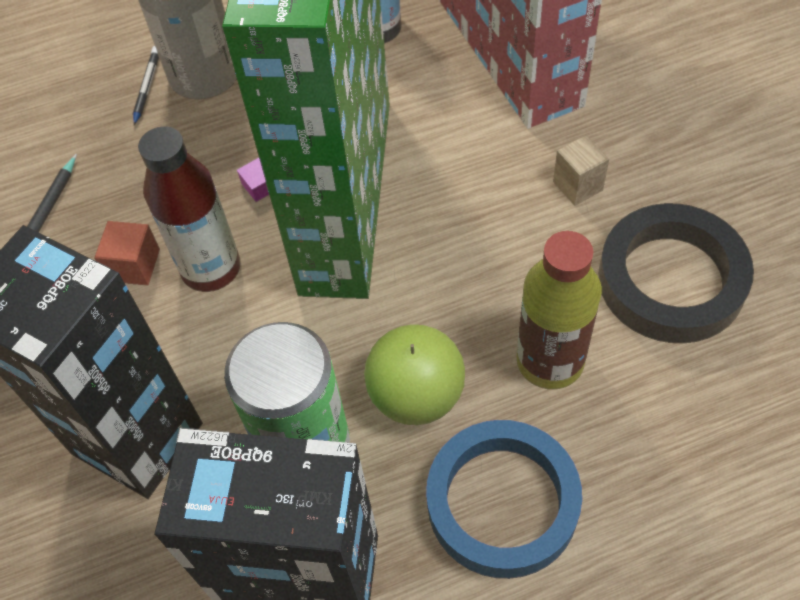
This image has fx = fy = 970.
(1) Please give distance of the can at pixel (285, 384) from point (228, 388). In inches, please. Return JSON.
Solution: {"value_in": 1.4}
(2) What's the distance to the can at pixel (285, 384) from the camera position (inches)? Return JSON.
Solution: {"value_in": 23.1}
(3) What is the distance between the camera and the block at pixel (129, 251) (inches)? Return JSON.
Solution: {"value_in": 29.4}
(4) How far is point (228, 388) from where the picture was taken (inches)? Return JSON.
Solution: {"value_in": 23.2}
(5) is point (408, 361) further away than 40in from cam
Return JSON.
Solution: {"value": false}
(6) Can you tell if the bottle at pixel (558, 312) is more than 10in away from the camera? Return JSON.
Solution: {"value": true}
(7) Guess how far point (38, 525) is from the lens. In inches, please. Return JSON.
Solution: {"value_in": 26.6}
